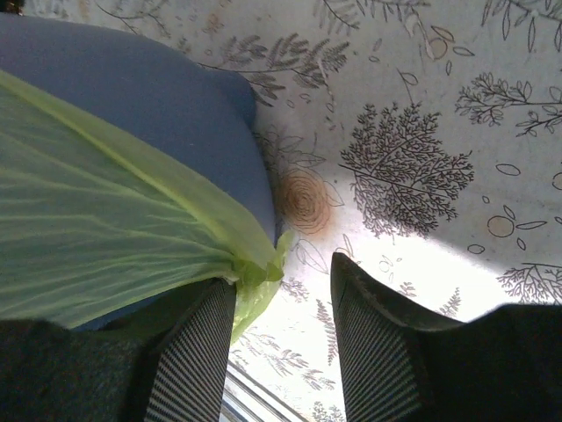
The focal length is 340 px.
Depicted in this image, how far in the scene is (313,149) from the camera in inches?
7.03

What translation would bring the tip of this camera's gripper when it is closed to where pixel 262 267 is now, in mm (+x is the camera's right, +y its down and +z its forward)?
(-8, 3, -8)

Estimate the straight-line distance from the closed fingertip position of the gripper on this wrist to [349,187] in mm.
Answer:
52

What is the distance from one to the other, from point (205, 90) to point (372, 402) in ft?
0.43

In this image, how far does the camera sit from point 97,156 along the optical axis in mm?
108

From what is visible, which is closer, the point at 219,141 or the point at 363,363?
the point at 363,363

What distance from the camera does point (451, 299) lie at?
15.4 centimetres

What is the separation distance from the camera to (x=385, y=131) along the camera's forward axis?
0.493 feet

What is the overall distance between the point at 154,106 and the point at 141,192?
3.4cm

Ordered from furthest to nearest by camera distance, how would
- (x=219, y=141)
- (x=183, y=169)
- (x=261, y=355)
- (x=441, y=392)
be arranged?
1. (x=261, y=355)
2. (x=219, y=141)
3. (x=183, y=169)
4. (x=441, y=392)

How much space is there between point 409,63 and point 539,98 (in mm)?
47

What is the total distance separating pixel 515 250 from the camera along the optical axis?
0.13m

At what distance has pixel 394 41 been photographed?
0.448 feet

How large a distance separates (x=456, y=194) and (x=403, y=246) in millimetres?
35

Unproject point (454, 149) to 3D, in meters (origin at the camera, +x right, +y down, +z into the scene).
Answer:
(0.068, -0.026, 0.134)

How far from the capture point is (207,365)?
0.09 meters

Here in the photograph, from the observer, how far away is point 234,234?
5.14 inches

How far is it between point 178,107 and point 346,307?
9.6 cm

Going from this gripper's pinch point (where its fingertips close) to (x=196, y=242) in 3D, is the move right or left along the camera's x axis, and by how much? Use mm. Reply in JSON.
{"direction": "left", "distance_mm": 31}

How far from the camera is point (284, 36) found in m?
0.17

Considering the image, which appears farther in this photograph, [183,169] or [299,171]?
[299,171]

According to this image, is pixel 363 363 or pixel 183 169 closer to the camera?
pixel 363 363

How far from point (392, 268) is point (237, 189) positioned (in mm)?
86

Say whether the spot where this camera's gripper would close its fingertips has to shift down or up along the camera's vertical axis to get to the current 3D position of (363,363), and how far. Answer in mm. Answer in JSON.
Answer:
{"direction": "down", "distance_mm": 19}

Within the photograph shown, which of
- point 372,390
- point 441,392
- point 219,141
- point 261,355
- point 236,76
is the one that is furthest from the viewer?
point 261,355

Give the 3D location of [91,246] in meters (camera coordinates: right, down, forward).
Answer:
(-0.059, 0.010, 0.106)

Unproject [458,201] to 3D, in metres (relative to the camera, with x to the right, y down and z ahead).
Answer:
(0.072, -0.006, 0.139)
